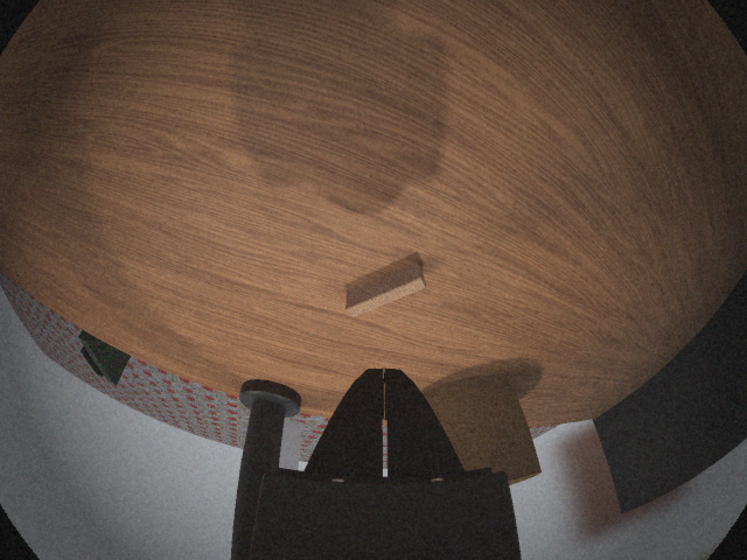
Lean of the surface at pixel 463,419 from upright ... 2°
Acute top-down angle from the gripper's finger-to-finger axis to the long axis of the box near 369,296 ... 31°
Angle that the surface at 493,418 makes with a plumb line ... 2°
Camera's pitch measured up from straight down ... 40°
